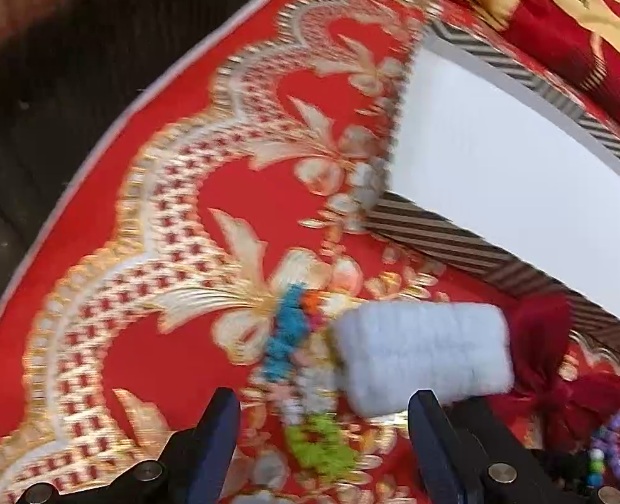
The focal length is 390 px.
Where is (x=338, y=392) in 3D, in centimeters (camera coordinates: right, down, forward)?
(1.4, 6.7, 17.6)

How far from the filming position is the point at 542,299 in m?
0.181

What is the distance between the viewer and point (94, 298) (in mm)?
172

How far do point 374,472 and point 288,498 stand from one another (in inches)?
1.72

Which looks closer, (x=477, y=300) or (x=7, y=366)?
(x=7, y=366)

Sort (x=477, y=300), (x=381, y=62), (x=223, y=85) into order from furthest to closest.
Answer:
(x=381, y=62) > (x=223, y=85) > (x=477, y=300)

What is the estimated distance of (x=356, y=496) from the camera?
15.6 centimetres

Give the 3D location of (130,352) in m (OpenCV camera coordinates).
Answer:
(-0.086, 0.045, 0.165)

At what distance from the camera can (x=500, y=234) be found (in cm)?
24.0

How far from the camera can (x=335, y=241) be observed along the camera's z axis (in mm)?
211

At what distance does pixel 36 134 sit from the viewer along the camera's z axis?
0.259 meters

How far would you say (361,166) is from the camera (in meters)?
0.238

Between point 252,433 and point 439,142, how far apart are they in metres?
0.226

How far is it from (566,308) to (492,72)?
0.248m

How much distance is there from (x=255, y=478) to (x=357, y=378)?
0.067 m

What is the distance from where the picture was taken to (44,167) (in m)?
0.263

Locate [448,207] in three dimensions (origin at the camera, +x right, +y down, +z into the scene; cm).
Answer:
(8.8, -3.0, 23.7)

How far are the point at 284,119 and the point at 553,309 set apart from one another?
0.645ft

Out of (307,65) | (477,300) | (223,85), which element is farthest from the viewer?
(307,65)

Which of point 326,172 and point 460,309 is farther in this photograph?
point 326,172

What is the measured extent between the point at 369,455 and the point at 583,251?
0.236 m

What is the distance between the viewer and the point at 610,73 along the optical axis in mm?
359

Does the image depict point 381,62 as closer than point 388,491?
No
